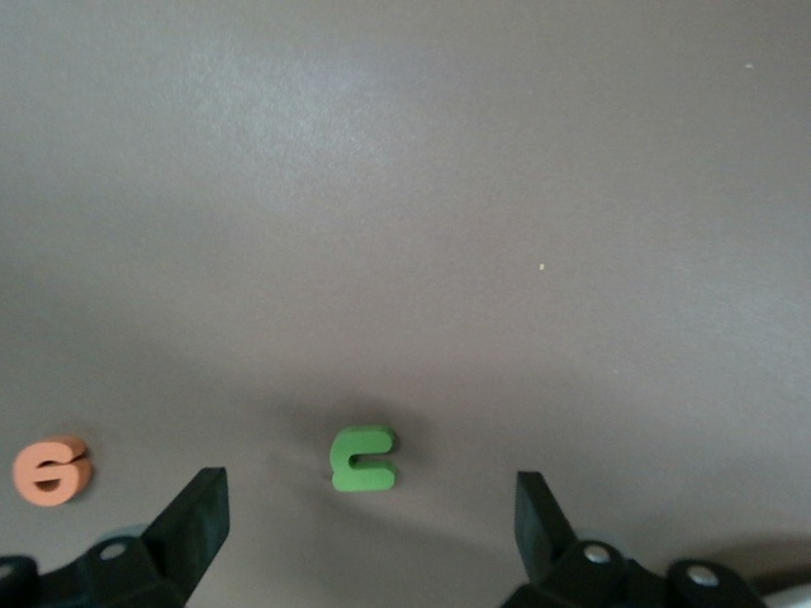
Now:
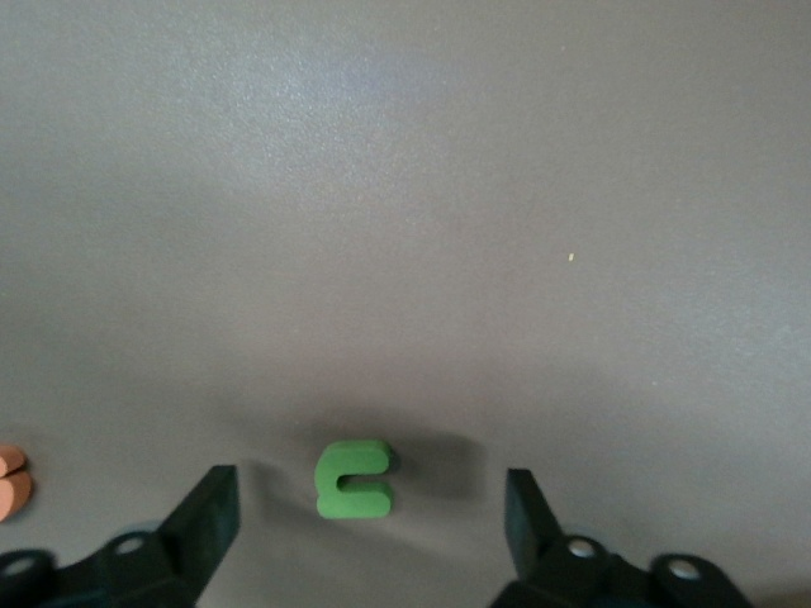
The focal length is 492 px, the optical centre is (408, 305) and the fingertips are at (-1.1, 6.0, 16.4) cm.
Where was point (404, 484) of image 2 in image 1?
[406, 462]
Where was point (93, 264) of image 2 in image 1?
[137, 281]
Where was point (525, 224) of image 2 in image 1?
[503, 240]
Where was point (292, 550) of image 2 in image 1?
[313, 517]
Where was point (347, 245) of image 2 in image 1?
[353, 261]
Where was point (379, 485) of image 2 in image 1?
[384, 463]
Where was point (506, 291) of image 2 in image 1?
[487, 298]
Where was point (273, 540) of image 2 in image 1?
[296, 510]
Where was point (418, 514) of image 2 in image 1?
[418, 487]
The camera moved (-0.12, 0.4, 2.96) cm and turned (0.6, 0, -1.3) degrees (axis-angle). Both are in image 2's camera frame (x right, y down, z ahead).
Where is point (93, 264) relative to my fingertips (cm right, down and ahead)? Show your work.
In image 1: (137, 281)
Lens distortion: small
With the camera's turn undone = (137, 281) rotated by (-0.6, 0, 1.3) degrees = (138, 280)
Parallax in x = 138 - 93 = 45 px
Pixels from centre = 138 - 408 = -270 px
Depth = (focal length · move right - pixels from centre · move ahead) / parallax = (492 · (-0.12) - (-270) · 2.96) / 45 = (-59.04 - (-799.2)) / 45 = 740.16 / 45 = 16.4 cm
Right of the camera = (x - centre x) · depth / focal length = (93 - 408) · 16.4 / 492 = -10.5 cm
Down from the camera = (y - centre y) · depth / focal length = (264 - 305) · 16.4 / 492 = -1.4 cm
Offset = (right, down, depth) - fingertips = (-10.5, -1.4, 16.4) - (-1.1, 6.0, 16.4) = (-9.4, -7.4, 0.0) cm
Is that point where the fingertips would close? no
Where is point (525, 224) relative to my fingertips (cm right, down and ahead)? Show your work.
In image 1: (503, 240)
Lens distortion: small
With the camera's turn undone = (503, 240) rotated by (-0.6, 0, 1.3) degrees = (504, 247)
Parallax in y = 247 - 224 = 23 px
Pixels from centre = 247 - 305 = -58 px
Depth = (focal length · move down - pixels from centre · move ahead) / parallax = (492 · 0.4 - (-58) · 2.96) / 23 = (196.8 - (-171.68)) / 23 = 368.48 / 23 = 16.0 cm
Right of the camera = (x - centre x) · depth / focal length = (525 - 408) · 16.0 / 492 = 3.8 cm
Down from the camera = (y - centre y) · depth / focal length = (224 - 305) · 16.0 / 492 = -2.6 cm
Offset = (right, down, depth) - fingertips = (3.8, -2.6, 16.0) - (-1.1, 6.0, 16.4) = (4.9, -8.6, -0.4) cm
Is that point where the fingertips would close? no
